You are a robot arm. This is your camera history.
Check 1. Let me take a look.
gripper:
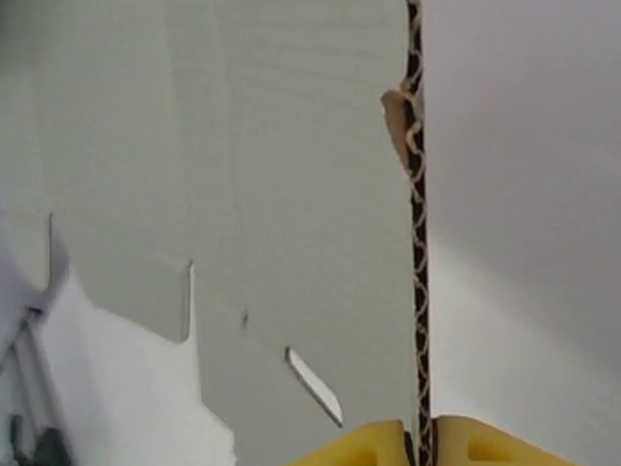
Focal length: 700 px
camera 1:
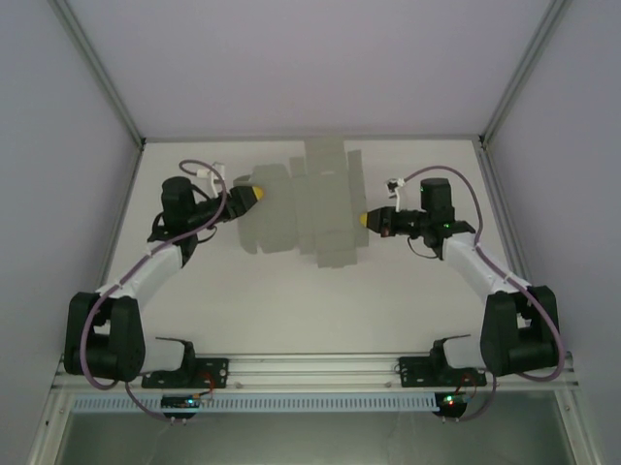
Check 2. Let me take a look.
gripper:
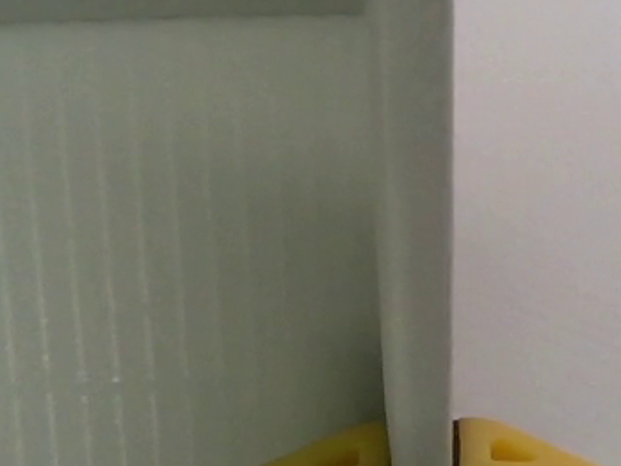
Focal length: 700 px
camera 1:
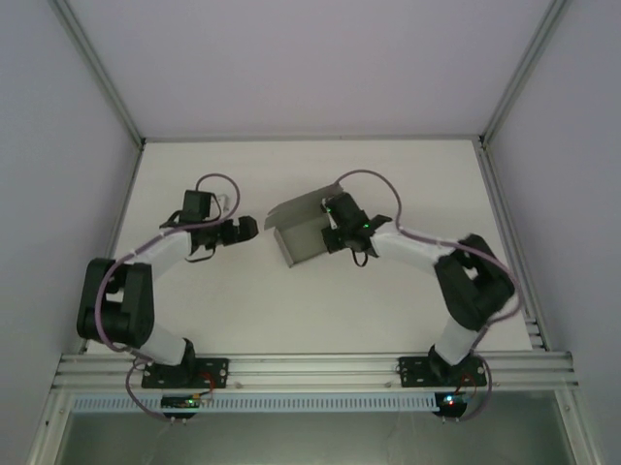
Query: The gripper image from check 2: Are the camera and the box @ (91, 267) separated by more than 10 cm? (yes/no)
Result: yes
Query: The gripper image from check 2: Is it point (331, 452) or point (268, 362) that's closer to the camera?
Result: point (331, 452)
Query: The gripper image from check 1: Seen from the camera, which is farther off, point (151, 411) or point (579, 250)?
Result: point (151, 411)
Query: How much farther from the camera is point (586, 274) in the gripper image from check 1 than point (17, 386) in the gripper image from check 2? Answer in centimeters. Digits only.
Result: 13.8
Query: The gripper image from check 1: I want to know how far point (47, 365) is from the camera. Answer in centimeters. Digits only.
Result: 73.9
